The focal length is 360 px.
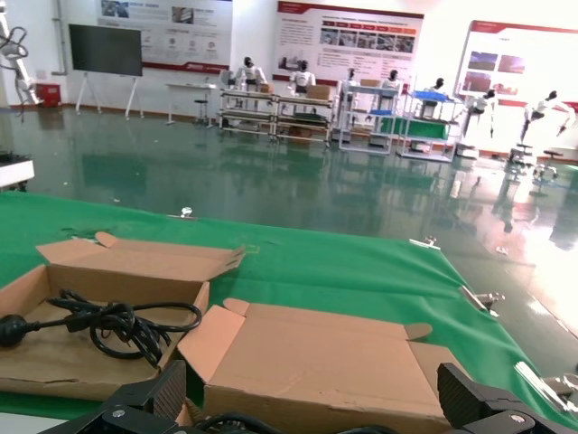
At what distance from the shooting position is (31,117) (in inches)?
215.15

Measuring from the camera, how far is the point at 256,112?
18.915 feet

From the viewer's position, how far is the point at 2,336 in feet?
1.291

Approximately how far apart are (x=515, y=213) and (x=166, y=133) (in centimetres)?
487.7

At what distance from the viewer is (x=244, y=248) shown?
0.711 meters

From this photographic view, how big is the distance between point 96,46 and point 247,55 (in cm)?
255.8

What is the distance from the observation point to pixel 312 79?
561.5cm

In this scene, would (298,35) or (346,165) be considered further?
(298,35)

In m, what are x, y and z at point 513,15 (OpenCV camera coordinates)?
(3.433, -3.140, 5.397)

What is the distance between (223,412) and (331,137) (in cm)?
578.1

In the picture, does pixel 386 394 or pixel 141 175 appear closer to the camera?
pixel 386 394

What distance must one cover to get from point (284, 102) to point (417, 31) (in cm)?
248.2

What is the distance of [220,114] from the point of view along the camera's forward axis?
5.823 metres

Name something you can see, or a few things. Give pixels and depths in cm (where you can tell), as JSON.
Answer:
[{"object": "cords", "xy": [230, 424]}, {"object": "raised lid", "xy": [315, 353], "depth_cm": 42.0}]

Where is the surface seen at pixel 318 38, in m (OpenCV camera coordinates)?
(0.457, -3.017, 5.871)

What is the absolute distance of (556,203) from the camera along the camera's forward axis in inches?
166.72

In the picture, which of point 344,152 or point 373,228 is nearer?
point 373,228

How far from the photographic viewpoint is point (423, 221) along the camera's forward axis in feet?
10.686
